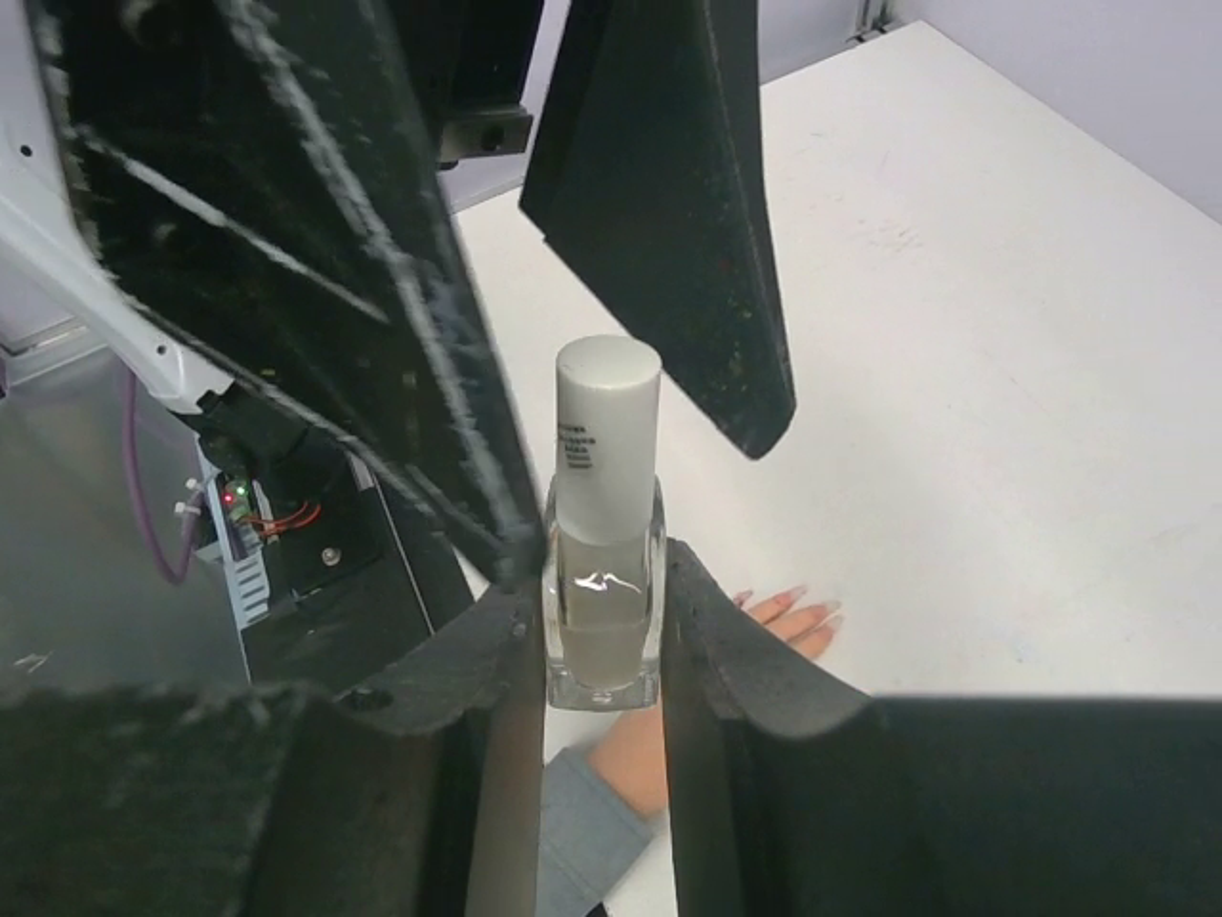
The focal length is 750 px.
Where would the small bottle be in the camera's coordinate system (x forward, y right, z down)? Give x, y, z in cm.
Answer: 12.1, -0.1, 1.7
